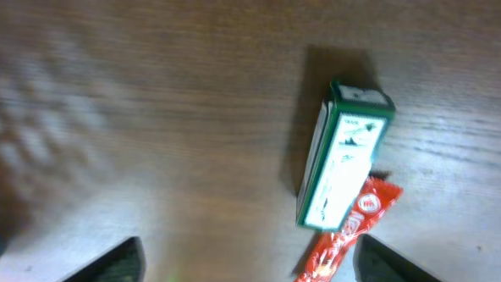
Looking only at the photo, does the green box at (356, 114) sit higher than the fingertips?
yes
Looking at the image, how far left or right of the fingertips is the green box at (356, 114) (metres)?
right 0.053 m
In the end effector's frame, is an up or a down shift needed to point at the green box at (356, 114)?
up
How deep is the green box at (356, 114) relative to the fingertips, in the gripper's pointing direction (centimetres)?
6.0 cm
